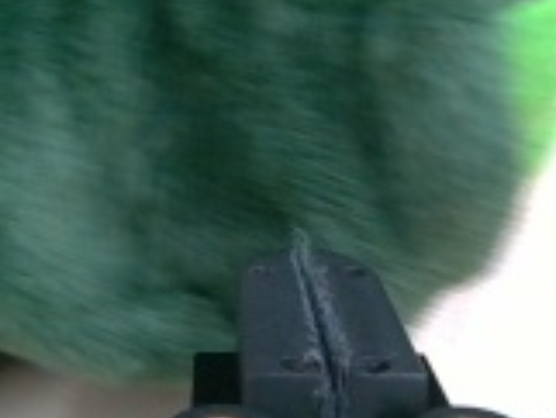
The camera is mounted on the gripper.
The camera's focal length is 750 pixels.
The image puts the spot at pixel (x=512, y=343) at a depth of 7 inches.
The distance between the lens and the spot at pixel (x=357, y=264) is 4 inches.
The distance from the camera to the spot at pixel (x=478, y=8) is 5 inches.
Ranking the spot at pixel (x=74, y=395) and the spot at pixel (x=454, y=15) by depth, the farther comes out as the spot at pixel (x=74, y=395).
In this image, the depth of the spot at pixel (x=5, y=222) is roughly 5 inches.
